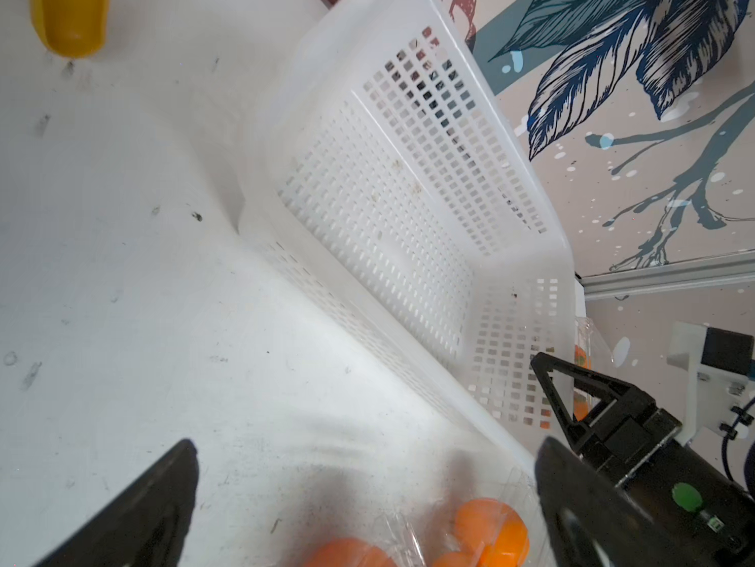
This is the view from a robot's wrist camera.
> What's the remaining forward stroke to the larger orange at (490, 527)?
(1) 5.8 centimeters (2) 17.7 centimeters (3) 10.1 centimeters
(3) 10.1 centimeters
> How far does the arm still need to advance before the fingertips are even with the container at (399, 210)?
(1) 28.2 centimeters (2) 9.6 centimeters (3) 16.4 centimeters (4) 5.6 centimeters
(1) 28.2 centimeters
> The larger orange at (490, 527): left or right of the hand?
(1) right (2) left
(1) right
> To get my fingers lined up with the container at (399, 210), which way and how far do I move sideways?
(1) right by 3.6 centimeters (2) left by 3.6 centimeters
(1) right by 3.6 centimeters
> Relative to the claw's center line in the wrist camera, how far up or down is the larger orange at (490, 527)?
(1) up by 23.4 centimeters (2) down by 23.4 centimeters
(2) down by 23.4 centimeters
